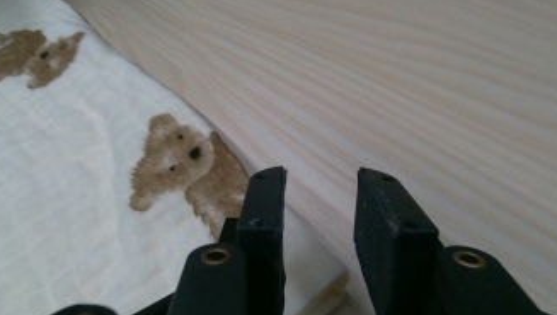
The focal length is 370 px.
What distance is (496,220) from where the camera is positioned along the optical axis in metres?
0.129

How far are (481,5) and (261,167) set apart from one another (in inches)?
6.07

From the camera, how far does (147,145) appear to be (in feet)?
0.550

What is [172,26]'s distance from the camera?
0.222 metres

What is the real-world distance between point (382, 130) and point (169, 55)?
0.402ft

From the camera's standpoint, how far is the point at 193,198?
14.8 cm

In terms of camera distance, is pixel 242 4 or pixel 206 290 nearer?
pixel 206 290

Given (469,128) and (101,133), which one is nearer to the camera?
(469,128)

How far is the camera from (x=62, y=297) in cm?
13.0

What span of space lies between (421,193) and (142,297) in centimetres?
10.8

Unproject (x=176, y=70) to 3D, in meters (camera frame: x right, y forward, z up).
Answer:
(-0.054, 0.197, 0.046)

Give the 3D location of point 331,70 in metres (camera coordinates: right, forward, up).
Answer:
(0.026, 0.184, 0.043)

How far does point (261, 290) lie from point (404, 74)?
0.139 meters

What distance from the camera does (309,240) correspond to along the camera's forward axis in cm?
13.2

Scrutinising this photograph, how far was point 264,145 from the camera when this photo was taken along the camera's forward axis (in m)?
0.161

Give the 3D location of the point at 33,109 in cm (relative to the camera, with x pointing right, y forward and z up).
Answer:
(-12.5, 19.1, 2.4)

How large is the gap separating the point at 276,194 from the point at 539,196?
107 millimetres

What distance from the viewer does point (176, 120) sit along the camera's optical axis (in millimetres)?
175

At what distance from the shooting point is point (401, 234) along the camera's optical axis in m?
0.069

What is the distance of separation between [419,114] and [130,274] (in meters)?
0.134

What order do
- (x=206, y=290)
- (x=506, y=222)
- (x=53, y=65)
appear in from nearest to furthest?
(x=206, y=290) → (x=506, y=222) → (x=53, y=65)

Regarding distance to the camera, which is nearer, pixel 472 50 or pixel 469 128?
pixel 469 128

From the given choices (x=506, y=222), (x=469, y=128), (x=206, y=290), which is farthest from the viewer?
(x=469, y=128)
